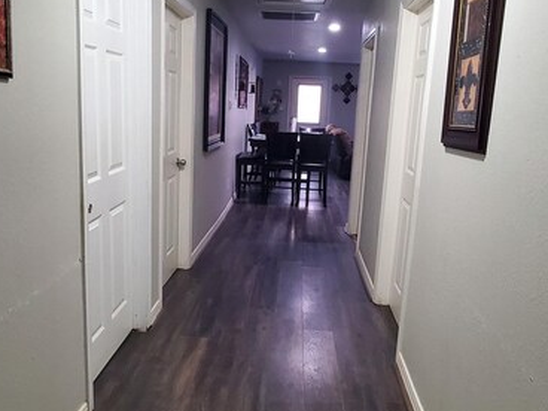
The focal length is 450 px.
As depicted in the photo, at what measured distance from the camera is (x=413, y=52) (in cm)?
279

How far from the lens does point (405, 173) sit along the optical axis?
2825mm

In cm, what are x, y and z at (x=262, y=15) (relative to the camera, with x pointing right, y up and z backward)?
(-13, 215, -511)

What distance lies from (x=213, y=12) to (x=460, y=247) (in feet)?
10.3

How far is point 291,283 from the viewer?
3.49 meters

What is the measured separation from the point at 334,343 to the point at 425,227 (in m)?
0.97

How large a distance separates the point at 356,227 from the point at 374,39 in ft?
6.05

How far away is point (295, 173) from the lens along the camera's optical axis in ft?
21.1

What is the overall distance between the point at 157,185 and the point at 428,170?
1.57m

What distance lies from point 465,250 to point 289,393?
111 centimetres

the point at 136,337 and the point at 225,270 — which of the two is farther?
the point at 225,270

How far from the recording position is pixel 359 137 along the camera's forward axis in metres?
4.64

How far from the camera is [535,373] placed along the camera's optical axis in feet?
3.48

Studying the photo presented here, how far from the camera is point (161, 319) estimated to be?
2.82 m

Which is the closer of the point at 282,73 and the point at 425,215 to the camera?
the point at 425,215

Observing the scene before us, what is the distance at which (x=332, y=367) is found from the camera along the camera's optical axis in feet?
7.84

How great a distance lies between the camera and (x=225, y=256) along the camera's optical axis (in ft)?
13.3

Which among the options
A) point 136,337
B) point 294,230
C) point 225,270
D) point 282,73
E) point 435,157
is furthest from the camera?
point 282,73

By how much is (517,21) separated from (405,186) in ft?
5.20

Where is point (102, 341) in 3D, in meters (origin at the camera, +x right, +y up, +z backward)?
(-0.84, -0.67, -2.18)

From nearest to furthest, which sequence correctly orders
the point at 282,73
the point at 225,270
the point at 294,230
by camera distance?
the point at 225,270, the point at 294,230, the point at 282,73

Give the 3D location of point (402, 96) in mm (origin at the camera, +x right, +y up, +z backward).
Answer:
(813, 693, -2875)

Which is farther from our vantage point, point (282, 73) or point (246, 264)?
point (282, 73)
